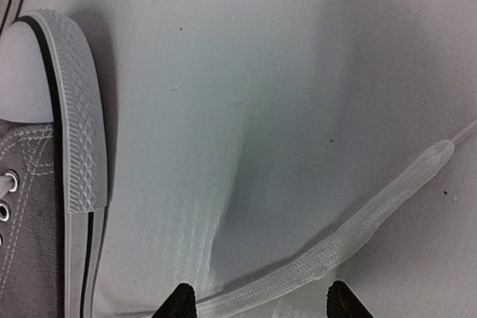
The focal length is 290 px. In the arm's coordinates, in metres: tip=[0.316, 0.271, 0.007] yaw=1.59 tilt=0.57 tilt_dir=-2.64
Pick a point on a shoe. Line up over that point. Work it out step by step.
Shoe: at (51, 167)
Spot straight below the gripper: (275, 283)
Offset right in the picture ≈ -0.087 m
Offset up in the picture ≈ 0.044 m
Picture right, in the arm's axes = (cos(yaw), sin(yaw)) = (cos(1.59), sin(1.59)) = (-0.019, 1.000)
Picture up, in the arm's axes = (-sin(yaw), cos(yaw)) = (-1.000, -0.019)
Move = offset right × picture right + offset up × picture up = -0.087 × (-0.019, 1.000) + 0.044 × (-1.000, -0.019) = (-0.042, -0.088) m
Goal = tip + move = (0.316, 0.271) + (-0.042, -0.088) = (0.274, 0.183) m
Length of the move = √((-0.042)² + (-0.088)²) = 0.098 m
Already lined up (within 0.02 m)? 0.098 ≥ 0.02, so no
